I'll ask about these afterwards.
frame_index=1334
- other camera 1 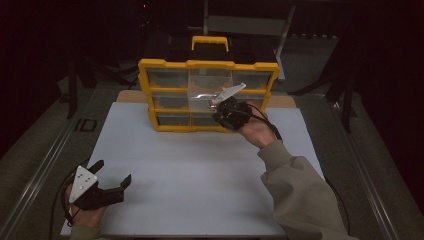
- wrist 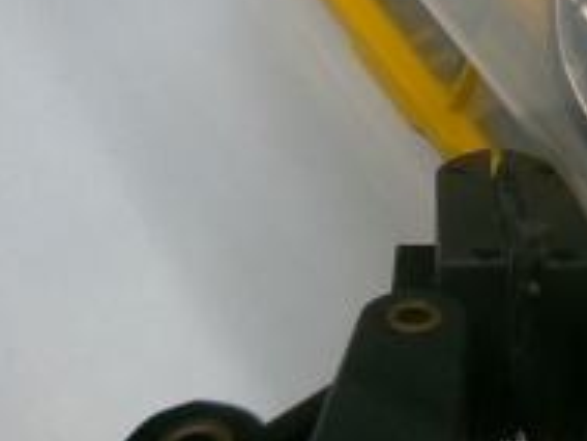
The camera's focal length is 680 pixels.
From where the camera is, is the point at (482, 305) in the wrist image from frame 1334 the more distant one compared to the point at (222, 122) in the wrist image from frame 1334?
no
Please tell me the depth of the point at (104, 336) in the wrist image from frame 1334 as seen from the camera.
293 mm
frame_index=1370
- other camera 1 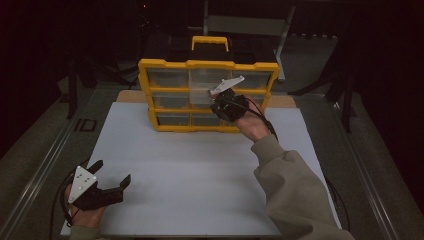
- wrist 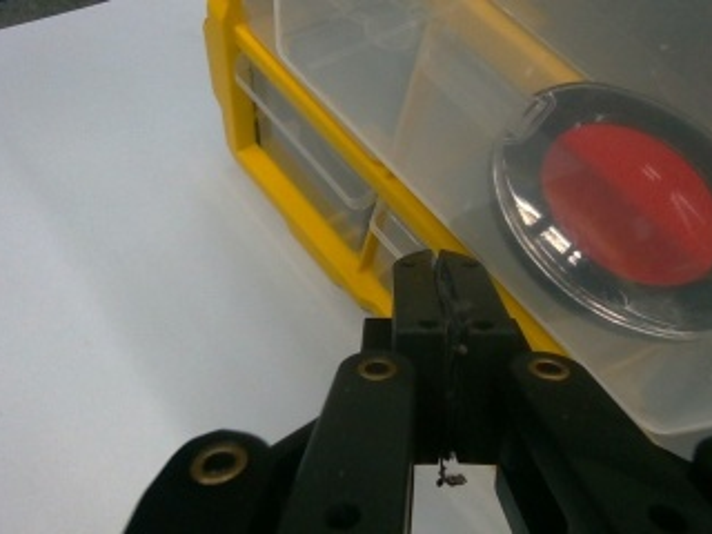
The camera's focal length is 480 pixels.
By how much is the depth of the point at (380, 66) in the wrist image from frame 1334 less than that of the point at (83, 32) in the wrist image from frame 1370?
86 mm
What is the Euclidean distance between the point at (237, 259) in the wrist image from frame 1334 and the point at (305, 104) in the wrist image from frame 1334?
83 mm
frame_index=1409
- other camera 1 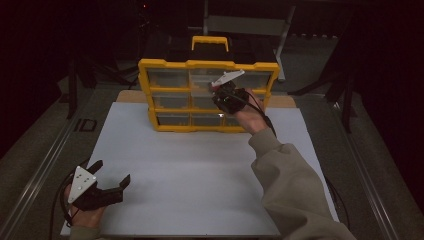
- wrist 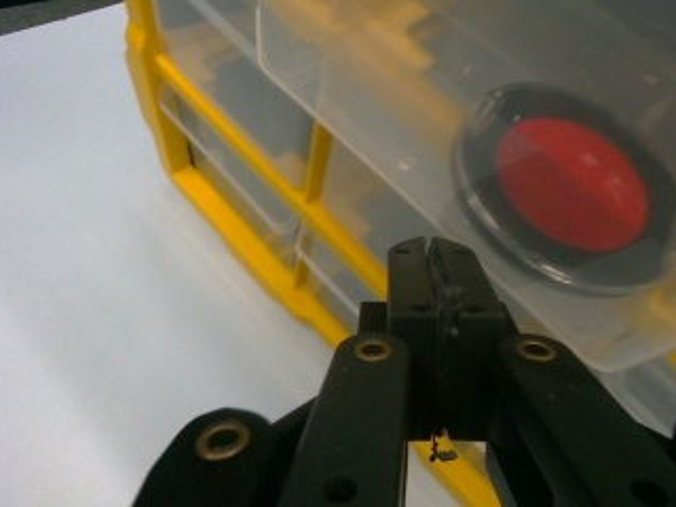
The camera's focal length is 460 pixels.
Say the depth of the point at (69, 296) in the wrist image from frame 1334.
299 mm
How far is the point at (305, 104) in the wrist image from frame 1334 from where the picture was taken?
329 mm
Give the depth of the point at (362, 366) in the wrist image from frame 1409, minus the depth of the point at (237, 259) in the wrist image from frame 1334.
-233 mm
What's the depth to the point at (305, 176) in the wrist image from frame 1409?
208 mm
